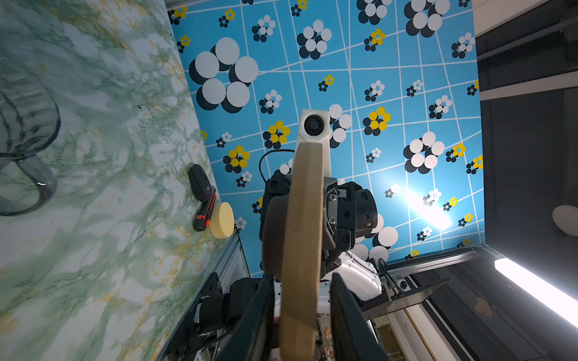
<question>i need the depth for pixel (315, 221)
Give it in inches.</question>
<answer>Its depth is about 2.8 in.</answer>
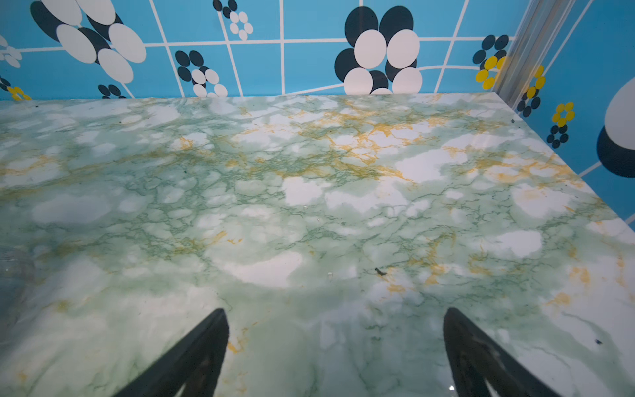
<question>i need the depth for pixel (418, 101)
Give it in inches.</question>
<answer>Its depth is about 14.4 in.</answer>
